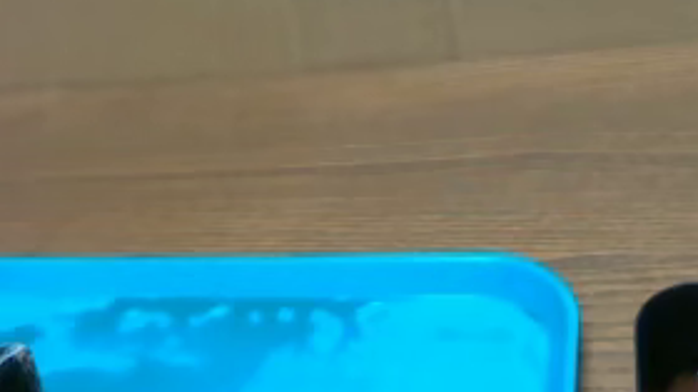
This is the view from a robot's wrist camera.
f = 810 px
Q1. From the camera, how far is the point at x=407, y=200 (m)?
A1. 0.485

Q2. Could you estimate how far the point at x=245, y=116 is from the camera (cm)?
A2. 64.0

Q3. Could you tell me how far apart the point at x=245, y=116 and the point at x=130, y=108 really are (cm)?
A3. 12.2

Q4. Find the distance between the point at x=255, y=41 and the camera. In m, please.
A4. 0.699

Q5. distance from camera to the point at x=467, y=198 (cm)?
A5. 47.2

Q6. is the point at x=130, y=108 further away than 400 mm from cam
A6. Yep.

